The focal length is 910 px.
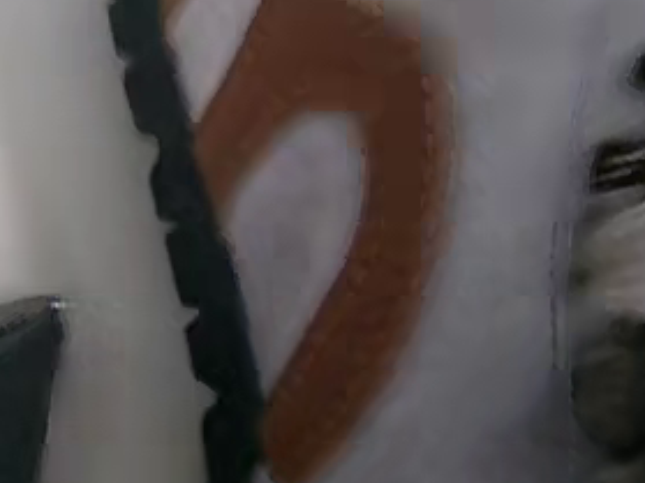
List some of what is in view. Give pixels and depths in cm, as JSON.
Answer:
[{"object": "white shoe", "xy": [412, 262], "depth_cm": 8.2}]

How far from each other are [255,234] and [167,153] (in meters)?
0.022

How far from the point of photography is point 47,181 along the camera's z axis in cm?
10.9

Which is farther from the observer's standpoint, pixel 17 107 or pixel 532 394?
pixel 17 107

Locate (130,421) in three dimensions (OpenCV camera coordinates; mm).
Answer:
(-22, 20, 101)

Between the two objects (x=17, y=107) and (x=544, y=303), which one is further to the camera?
(x=17, y=107)

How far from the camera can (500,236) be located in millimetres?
81

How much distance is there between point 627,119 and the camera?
0.271 ft

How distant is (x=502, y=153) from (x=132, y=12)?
59 mm

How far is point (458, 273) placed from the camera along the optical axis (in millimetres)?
81

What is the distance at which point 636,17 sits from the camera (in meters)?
0.083

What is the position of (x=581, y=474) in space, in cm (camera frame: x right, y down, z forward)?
(2.3, 2.1, 8.3)

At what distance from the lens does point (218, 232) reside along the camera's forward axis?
10.3 centimetres

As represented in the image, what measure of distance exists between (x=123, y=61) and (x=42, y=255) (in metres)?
0.031

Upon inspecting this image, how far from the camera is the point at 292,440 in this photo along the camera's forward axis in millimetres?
89

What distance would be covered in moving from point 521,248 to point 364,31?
2.6 centimetres

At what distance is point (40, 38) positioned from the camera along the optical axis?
0.117 meters
